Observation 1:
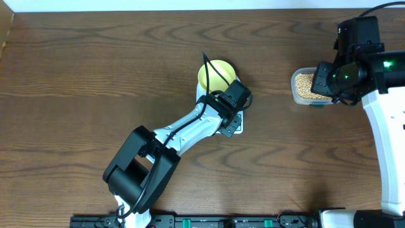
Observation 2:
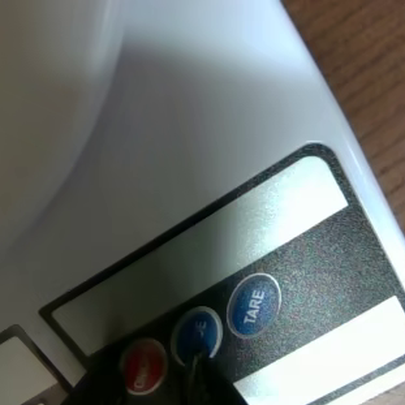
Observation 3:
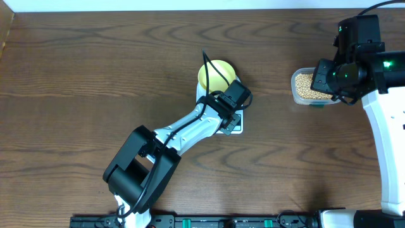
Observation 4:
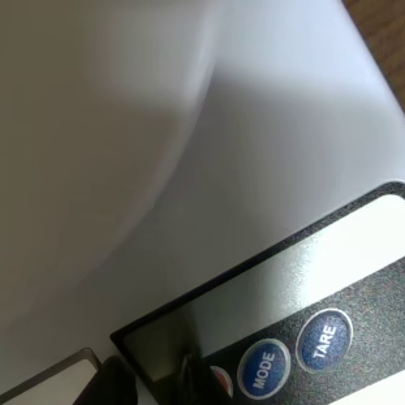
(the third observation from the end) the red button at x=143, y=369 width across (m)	0.010
